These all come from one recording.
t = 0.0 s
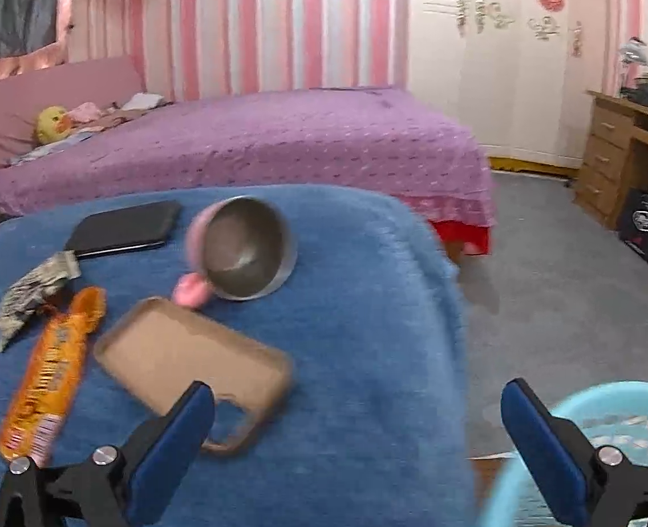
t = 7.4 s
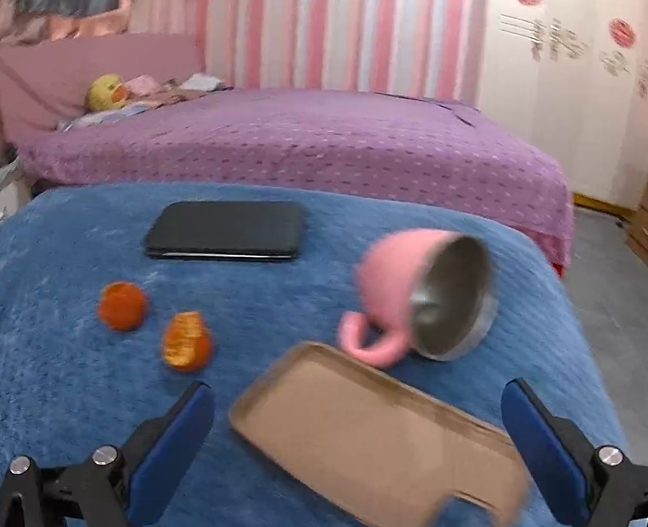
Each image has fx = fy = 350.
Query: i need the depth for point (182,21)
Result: 2297 mm
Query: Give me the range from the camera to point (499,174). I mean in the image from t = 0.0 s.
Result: 2145 mm
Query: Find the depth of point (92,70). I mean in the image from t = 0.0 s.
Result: 1883 mm
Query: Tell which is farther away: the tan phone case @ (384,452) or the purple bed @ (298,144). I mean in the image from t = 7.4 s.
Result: The purple bed
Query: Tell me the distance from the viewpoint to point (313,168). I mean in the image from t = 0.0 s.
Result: 936 mm
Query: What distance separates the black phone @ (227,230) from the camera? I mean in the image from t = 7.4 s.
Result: 312 mm
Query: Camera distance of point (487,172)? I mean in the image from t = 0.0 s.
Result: 895 mm
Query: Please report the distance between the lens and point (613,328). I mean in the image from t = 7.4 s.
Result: 934 mm
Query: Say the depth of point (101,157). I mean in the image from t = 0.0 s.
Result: 988 mm
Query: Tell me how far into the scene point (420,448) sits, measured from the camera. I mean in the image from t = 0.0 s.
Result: 159 mm
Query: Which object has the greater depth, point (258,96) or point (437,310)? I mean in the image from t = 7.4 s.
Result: Point (258,96)
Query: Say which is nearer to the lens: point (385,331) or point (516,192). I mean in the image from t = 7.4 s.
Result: Point (385,331)
